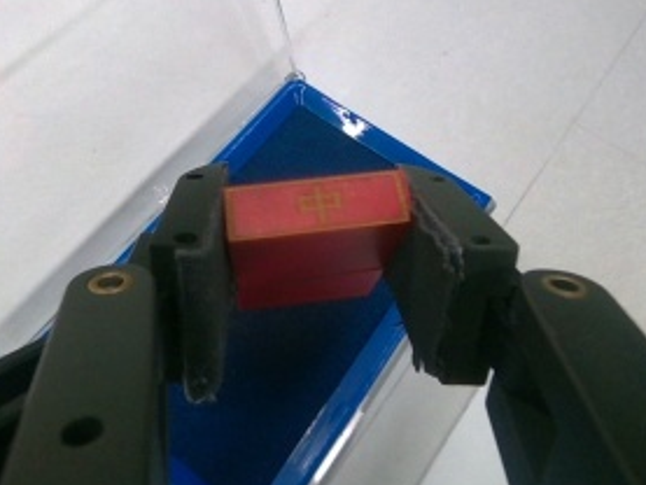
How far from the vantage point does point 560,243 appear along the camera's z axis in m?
0.191

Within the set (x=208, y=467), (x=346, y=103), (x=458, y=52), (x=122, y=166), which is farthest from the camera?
(x=458, y=52)

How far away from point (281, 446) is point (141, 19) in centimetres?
18.0

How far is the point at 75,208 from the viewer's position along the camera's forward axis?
16.9cm

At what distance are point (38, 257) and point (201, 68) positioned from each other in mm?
98

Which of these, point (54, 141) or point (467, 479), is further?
point (54, 141)

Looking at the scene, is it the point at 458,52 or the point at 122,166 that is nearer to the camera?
the point at 122,166

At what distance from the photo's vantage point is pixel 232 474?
128 mm

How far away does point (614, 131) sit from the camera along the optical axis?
218mm

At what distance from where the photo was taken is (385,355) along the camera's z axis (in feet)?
0.485

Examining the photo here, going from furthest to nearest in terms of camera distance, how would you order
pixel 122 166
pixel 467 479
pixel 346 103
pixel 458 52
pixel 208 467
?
pixel 458 52 > pixel 346 103 > pixel 122 166 > pixel 467 479 > pixel 208 467

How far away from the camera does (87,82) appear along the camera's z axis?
19.2 cm

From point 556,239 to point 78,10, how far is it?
0.212m

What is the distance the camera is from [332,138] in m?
0.180

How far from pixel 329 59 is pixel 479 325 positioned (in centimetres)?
16.4

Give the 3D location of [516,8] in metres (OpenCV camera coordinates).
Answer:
(0.088, -0.108, 0.244)

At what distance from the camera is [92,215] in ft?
0.554

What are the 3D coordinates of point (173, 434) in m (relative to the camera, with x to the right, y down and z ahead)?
(-0.040, 0.051, 0.130)

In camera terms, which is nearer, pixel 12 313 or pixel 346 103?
pixel 12 313

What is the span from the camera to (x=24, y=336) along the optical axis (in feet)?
0.485

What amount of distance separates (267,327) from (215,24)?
0.139m

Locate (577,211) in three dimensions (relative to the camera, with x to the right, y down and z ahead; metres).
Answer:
(0.094, -0.012, 0.198)

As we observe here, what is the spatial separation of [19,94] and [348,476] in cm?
18.0
